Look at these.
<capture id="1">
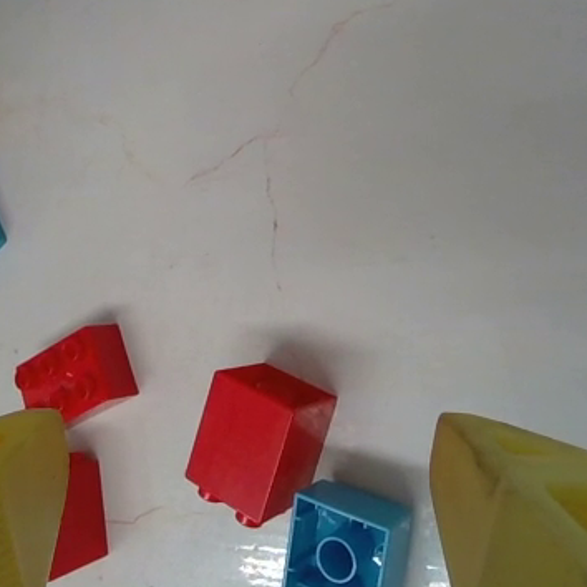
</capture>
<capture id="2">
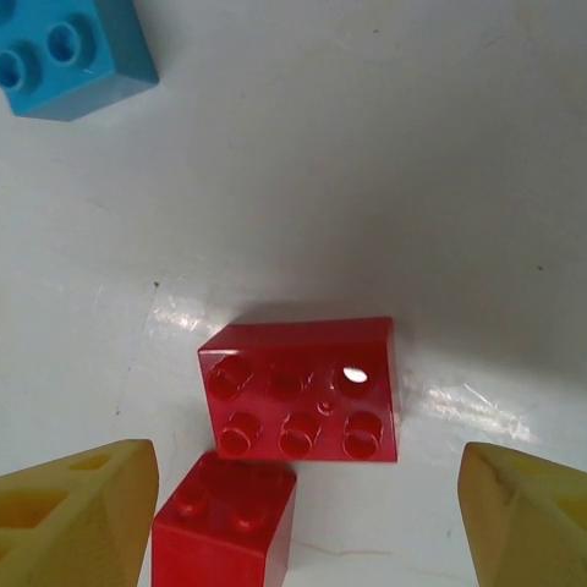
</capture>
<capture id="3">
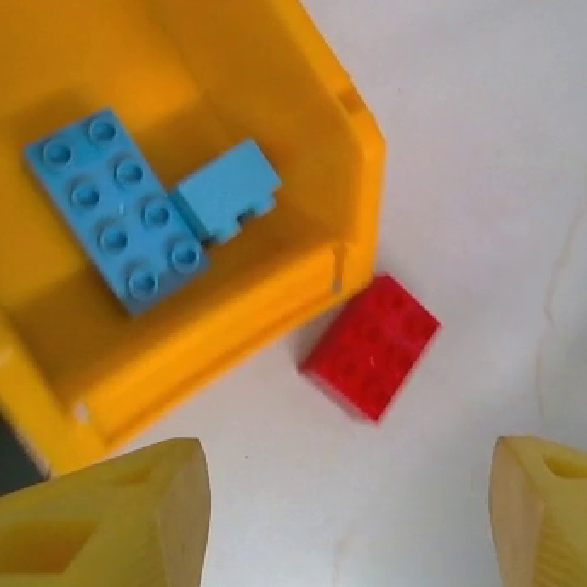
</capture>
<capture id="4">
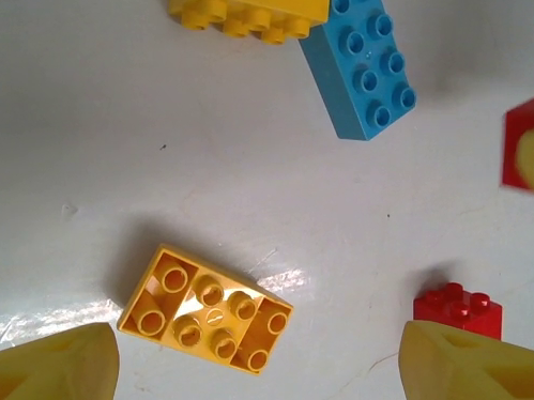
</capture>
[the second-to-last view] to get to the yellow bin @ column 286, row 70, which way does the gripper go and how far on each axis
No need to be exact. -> 0.02 metres to the left / 0.03 metres up / 0.14 metres forward.
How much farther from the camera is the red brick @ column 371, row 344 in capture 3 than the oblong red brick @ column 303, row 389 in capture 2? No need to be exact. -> 0.13 metres.
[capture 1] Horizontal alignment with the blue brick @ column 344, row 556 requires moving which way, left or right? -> Right.
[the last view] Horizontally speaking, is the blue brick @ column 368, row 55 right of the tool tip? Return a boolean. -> True
